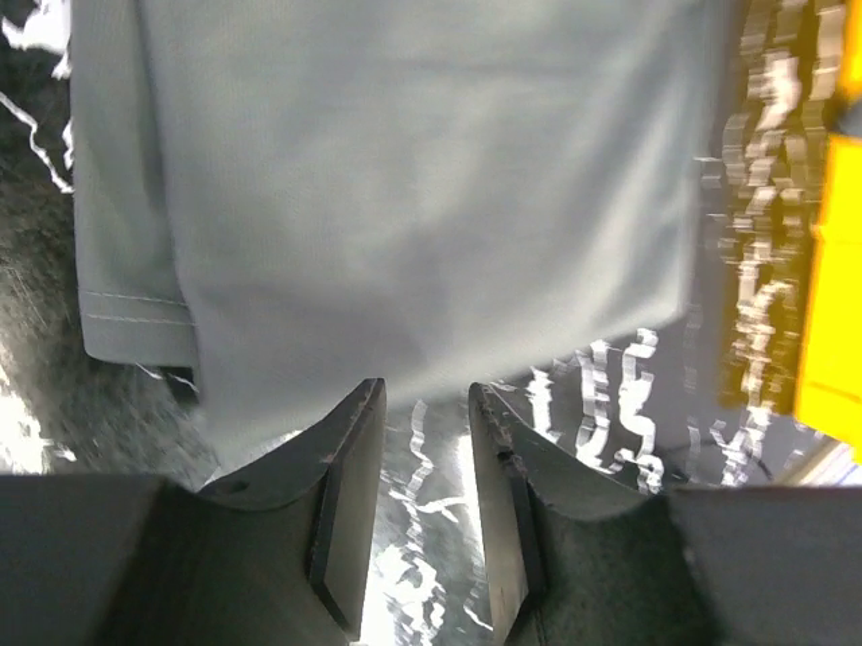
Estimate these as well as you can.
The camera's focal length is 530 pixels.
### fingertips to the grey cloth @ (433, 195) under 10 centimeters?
Yes.

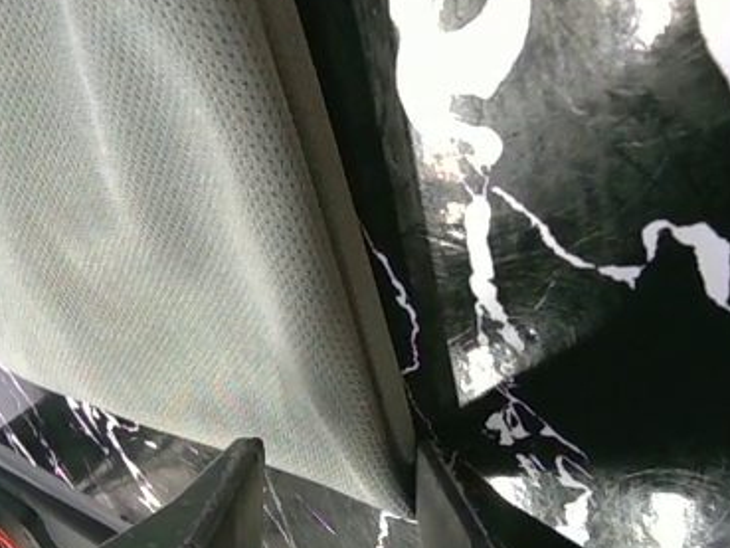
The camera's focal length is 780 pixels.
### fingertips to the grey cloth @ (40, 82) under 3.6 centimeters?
No.

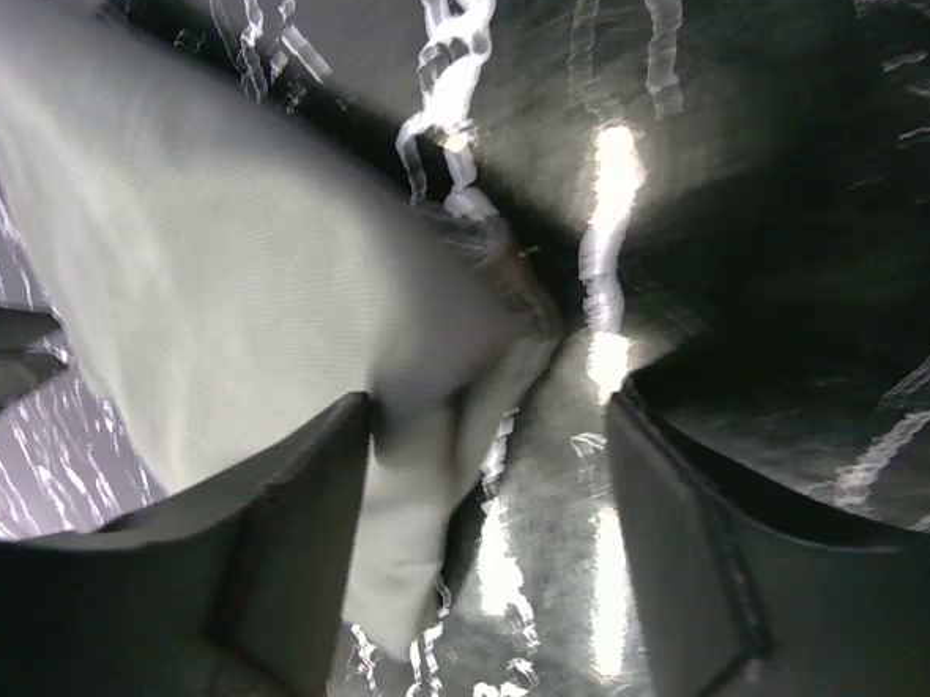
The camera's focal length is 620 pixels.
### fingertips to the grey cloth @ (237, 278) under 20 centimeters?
Yes.

